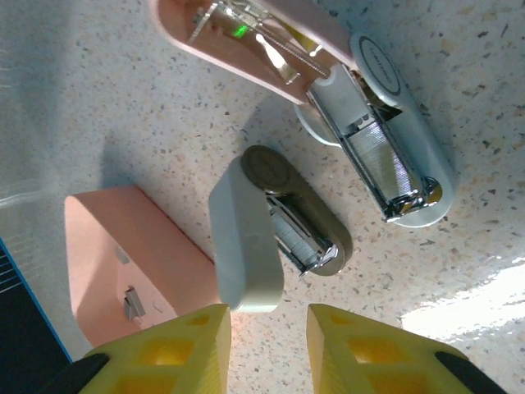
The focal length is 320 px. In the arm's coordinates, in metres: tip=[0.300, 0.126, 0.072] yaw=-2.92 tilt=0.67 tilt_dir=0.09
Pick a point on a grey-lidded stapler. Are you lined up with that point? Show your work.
Grey-lidded stapler: pixel (250, 234)
Spot straight below the gripper: (355, 239)
Gap right in the picture ≈ -0.024 m
Gap up in the picture ≈ 0.013 m
Picture right, in the arm's axes = (cos(yaw), sin(yaw)) = (cos(-2.92), sin(-2.92)) = (-0.976, -0.220)
Picture up, in the arm's axes = (-sin(yaw), cos(yaw)) = (0.220, -0.976)
Move = gap right * picture right + gap up * picture up = -0.024 * (-0.976, -0.220) + 0.013 * (0.220, -0.976) = (0.026, -0.007) m
Target = tip + move = (0.300, 0.126) + (0.026, -0.007) = (0.326, 0.119) m
Distance to move = sqrt(0.026^2 + (-0.007)^2) = 0.027 m
Lined up (within 0.02 m)? 0.027 >= 0.02, so no
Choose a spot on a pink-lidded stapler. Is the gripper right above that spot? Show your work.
Pink-lidded stapler: pixel (373, 135)
Spot straight below the gripper: (355, 239)
Gap right in the picture ≈ 0.009 m
Gap up in the picture ≈ 0.047 m
Picture right, in the arm's axes = (cos(yaw), sin(yaw)) = (cos(-2.92), sin(-2.92)) = (-0.976, -0.220)
Picture up, in the arm's axes = (-sin(yaw), cos(yaw)) = (0.220, -0.976)
Move = gap right * picture right + gap up * picture up = 0.009 * (-0.976, -0.220) + 0.047 * (0.220, -0.976) = (0.002, -0.048) m
Target = tip + move = (0.300, 0.126) + (0.002, -0.048) = (0.302, 0.078) m
Distance to move = sqrt(0.002^2 + (-0.048)^2) = 0.048 m
Lined up (within 0.02 m)? 0.048 >= 0.02, so no
